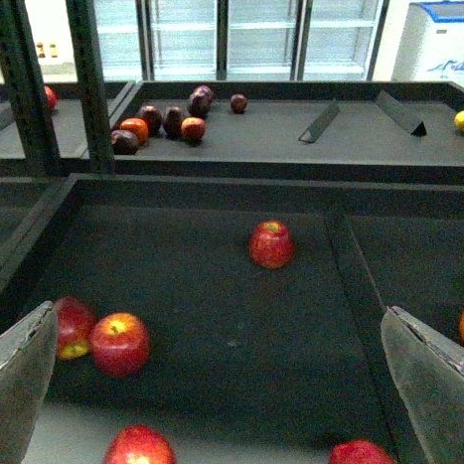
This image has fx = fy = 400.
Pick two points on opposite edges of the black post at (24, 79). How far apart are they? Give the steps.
Physical size ≈ 7.2 cm
Edges: (6, 84), (40, 75)
Apparent size = √((40 - 6)² + (84 - 75)²) = 35 px
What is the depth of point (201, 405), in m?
0.507
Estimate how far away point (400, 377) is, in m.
0.092
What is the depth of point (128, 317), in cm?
54.9
